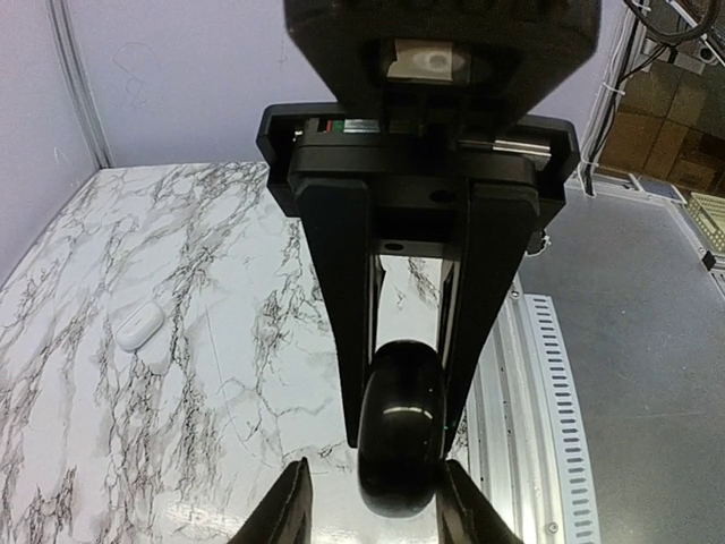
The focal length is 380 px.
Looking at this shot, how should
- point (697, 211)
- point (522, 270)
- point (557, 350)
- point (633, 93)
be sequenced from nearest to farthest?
point (557, 350)
point (522, 270)
point (697, 211)
point (633, 93)

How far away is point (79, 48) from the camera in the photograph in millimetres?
511

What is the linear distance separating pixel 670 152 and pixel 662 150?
8.6cm

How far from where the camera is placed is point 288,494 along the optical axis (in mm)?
73

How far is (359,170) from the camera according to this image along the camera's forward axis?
0.323 feet

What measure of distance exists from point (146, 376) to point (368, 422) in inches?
14.40

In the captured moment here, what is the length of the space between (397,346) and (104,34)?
808 mm

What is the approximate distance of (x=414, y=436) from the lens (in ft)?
0.278

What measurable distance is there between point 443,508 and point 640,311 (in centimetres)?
50.2

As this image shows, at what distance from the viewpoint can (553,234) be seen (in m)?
0.535

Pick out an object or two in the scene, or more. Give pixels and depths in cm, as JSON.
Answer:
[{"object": "white charging case", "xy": [139, 328], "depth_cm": 37.6}, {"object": "black pebble-like charging case", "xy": [399, 438], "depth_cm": 8.4}]

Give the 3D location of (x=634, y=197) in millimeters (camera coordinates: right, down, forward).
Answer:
(536, -166, 633)

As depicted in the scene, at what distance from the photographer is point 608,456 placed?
1.008ft

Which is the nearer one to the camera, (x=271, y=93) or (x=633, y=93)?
(x=271, y=93)

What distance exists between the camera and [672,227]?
57.6cm

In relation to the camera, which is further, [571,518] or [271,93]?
[271,93]

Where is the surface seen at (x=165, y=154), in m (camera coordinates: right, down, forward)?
(-0.428, -0.263, 0.699)

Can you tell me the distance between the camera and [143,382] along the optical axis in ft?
1.148
